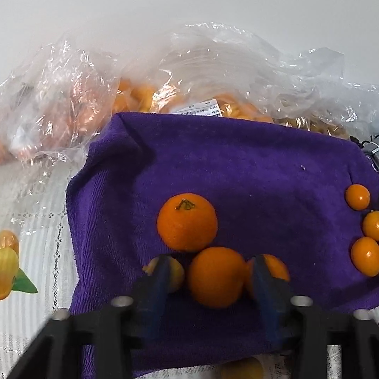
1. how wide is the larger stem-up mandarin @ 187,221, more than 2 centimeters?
yep
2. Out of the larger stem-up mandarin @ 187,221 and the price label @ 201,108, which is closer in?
the larger stem-up mandarin
